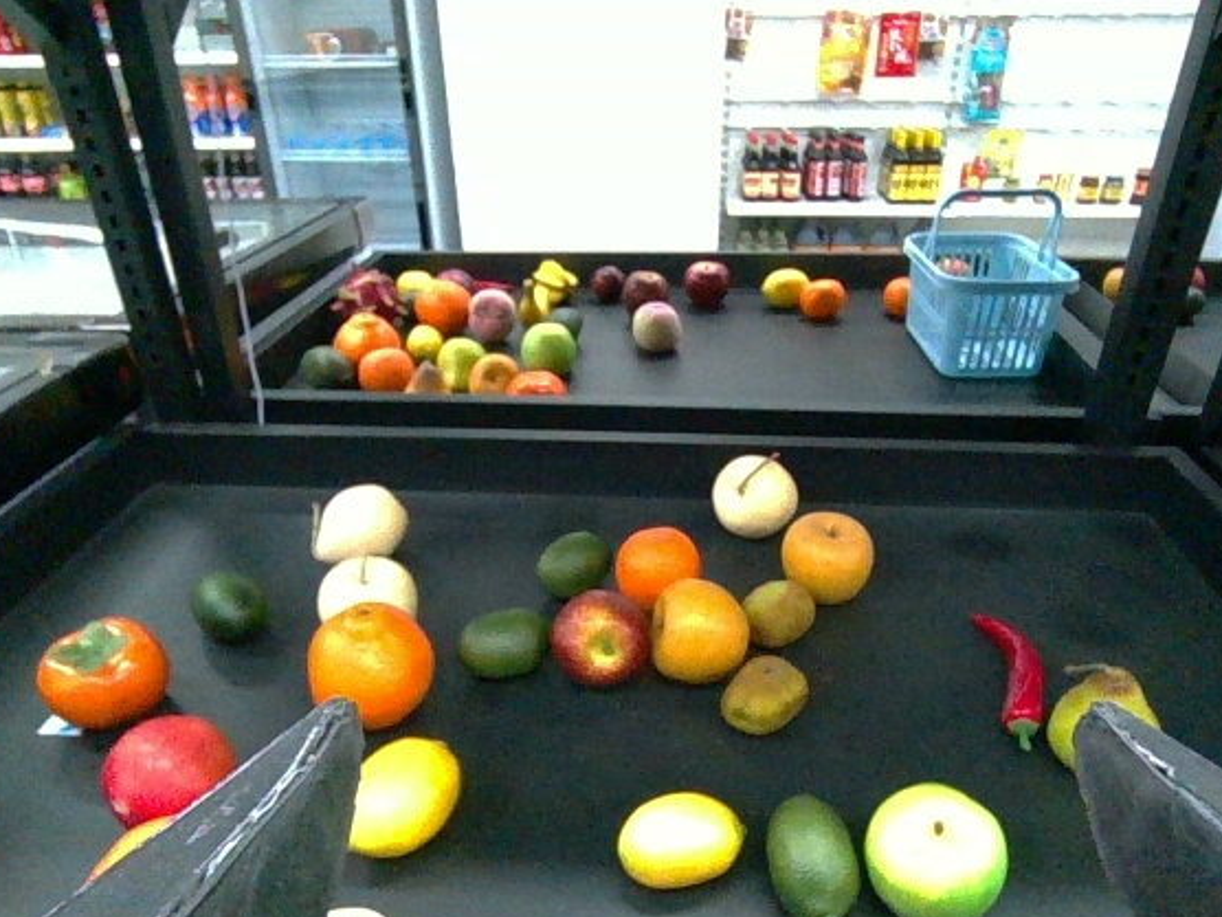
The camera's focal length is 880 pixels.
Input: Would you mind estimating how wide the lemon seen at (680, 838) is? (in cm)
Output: 8.1 centimeters
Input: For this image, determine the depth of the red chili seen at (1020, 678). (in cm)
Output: 69.1 centimeters
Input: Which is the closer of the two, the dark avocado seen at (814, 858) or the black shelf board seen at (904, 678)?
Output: The dark avocado
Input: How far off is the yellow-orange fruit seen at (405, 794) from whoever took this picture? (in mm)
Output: 561 millimeters
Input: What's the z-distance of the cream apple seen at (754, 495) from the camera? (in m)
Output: 0.899 meters
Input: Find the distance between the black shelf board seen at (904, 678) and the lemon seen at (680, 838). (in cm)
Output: 28.1 centimeters
